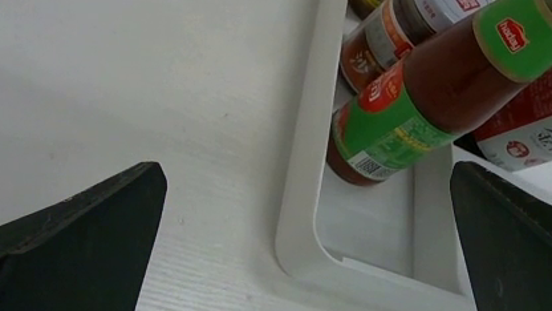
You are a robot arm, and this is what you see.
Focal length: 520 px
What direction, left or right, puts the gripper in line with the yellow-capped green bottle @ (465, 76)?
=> Right.
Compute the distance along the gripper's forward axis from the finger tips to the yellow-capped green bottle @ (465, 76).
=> About 3.4 inches.
